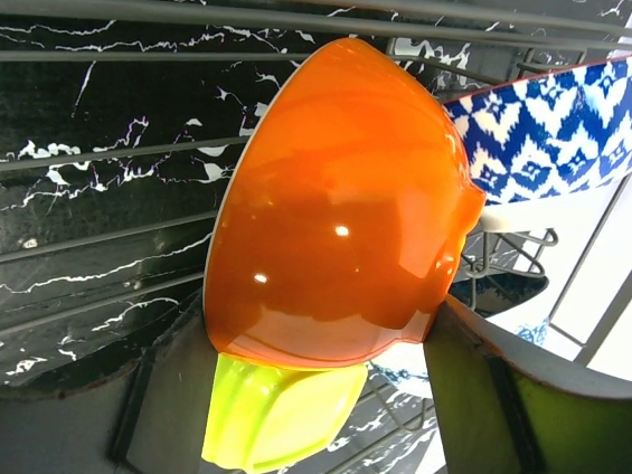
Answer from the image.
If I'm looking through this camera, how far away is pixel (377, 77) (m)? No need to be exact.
0.11
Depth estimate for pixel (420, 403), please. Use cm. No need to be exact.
51
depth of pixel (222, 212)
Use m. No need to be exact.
0.11
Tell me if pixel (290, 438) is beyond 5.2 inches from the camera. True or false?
true
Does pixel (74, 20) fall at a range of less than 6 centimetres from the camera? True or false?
false
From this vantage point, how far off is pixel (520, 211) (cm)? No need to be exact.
17
